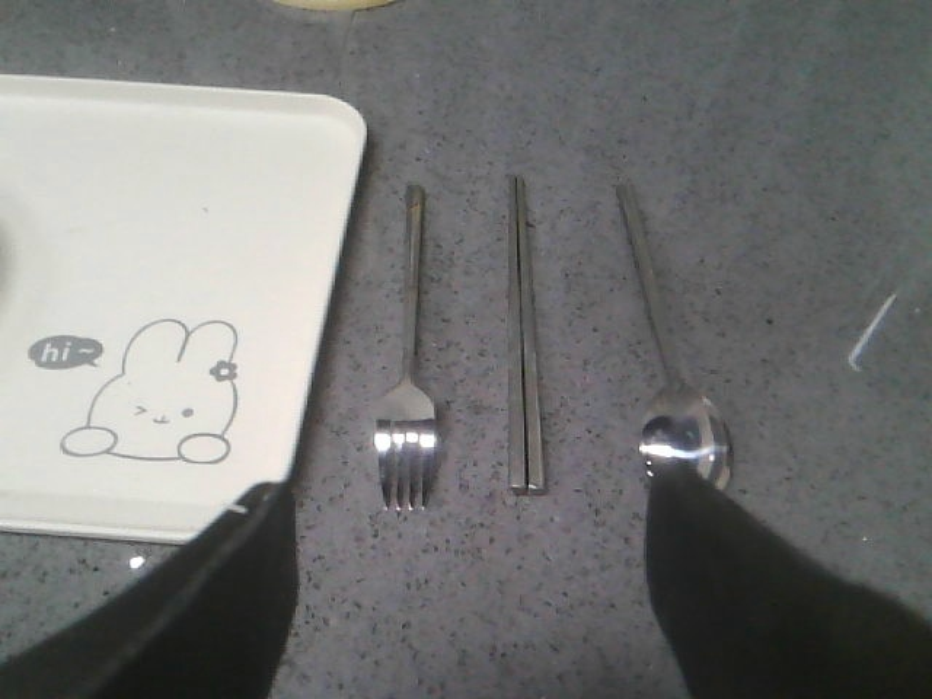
Input: Looking from the camera, where would a wedge on the fork located at <405, 415> stop it from drifting sideways into the spoon located at <685, 436>, left or right?
Output: Right
Input: To separate the spoon located at <685, 436> from the fork located at <405, 415> by inserting the gripper between them, on which side of the fork located at <405, 415> does it enter in the image, left or right?
Output: Right
